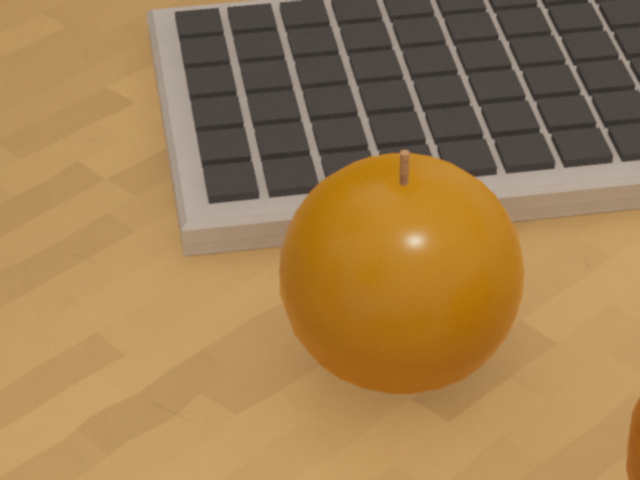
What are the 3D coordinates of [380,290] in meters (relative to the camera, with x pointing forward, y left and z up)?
(0.458, -0.016, -0.013)

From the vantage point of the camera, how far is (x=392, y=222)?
0.462m

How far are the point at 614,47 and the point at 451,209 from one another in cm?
16.8

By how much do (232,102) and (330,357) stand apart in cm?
13.7

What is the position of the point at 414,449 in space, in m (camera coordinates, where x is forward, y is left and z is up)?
(0.482, -0.026, -0.058)

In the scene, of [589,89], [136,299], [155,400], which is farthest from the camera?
[589,89]

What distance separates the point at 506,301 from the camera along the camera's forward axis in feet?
1.551

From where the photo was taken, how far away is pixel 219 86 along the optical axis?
23.29 inches

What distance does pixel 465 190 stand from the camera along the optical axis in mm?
474

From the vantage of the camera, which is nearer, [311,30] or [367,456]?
[367,456]

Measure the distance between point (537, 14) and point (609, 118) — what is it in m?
0.067

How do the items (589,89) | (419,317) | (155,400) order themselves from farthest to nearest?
(589,89)
(155,400)
(419,317)

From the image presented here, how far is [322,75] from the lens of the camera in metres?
0.596

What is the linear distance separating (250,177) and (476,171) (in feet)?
0.235

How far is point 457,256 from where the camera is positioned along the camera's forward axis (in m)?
0.461

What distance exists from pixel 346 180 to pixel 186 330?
77mm

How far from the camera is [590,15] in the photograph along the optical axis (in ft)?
2.053

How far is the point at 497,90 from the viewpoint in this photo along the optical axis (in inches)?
23.18

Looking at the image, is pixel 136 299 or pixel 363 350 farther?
pixel 136 299

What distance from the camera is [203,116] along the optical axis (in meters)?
0.578

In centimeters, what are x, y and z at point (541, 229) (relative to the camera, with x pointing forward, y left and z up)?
(55.7, -7.0, 0.3)

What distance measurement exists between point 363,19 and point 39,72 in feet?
0.387

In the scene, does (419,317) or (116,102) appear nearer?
(419,317)
